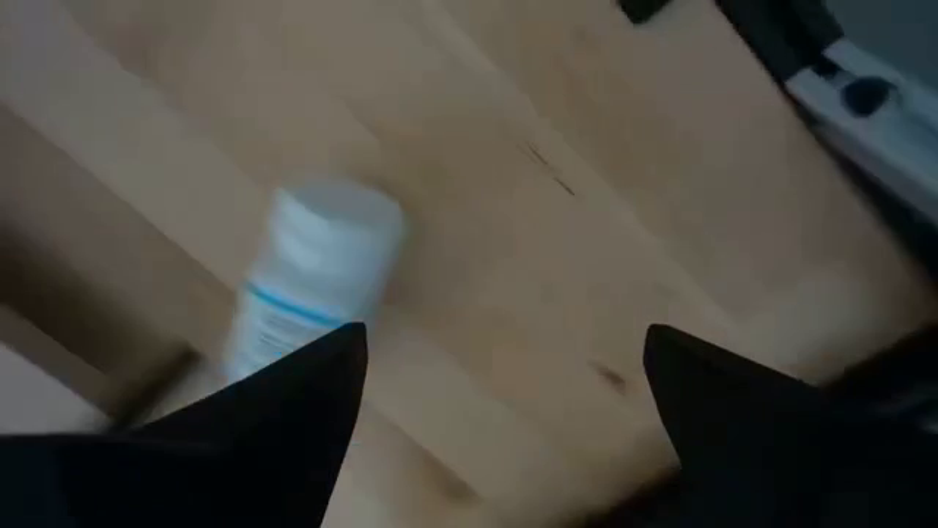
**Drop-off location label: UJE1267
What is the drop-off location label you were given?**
UJE1267

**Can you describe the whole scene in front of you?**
Your two dark gripper fingers reach in from the bottom of the view over a light wooden surface with visible planks and a few dark marks. A white bottle with a blue stripe on its label is on the left, partly hidden by the left finger. Part of a black and grey object shows at the upper right, and the image is dim and blurred.

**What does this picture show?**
A blurry view from your wrist shows a white bottle with a blue stripe on a light wooden surface, with your dark gripper fingers in the foreground.

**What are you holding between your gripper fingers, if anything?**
Nothing; the fingers are open.

**Left or right: where is the white-capped bottle at [312, 279] relative to the jaws? Tell me briefly.**
Easy: left.

